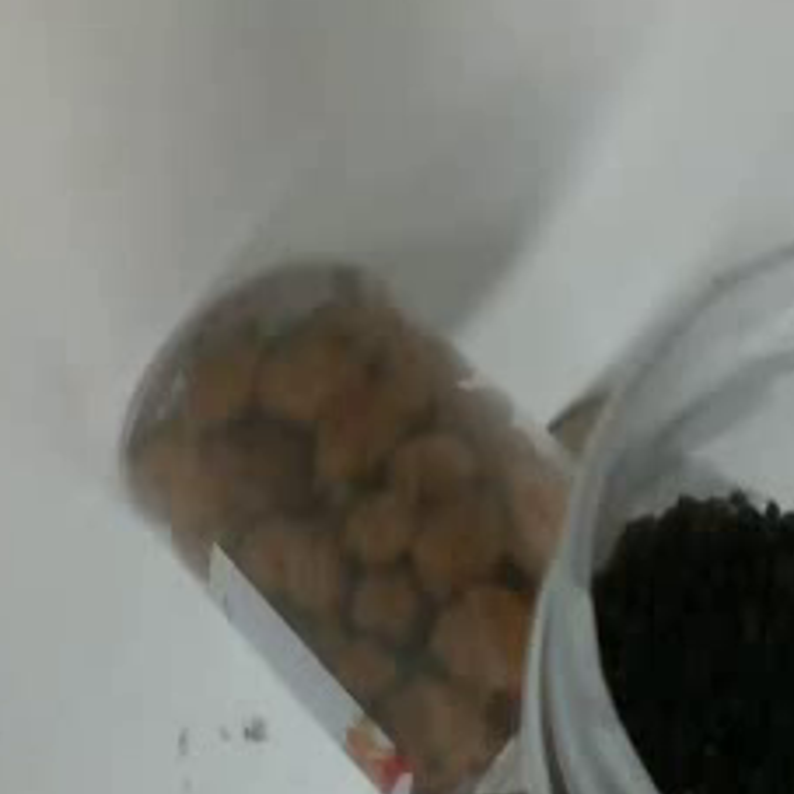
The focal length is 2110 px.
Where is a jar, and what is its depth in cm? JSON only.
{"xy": [362, 501], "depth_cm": 34.8}
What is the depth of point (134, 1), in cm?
31.8
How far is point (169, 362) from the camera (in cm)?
37.1
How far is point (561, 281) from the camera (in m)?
0.430
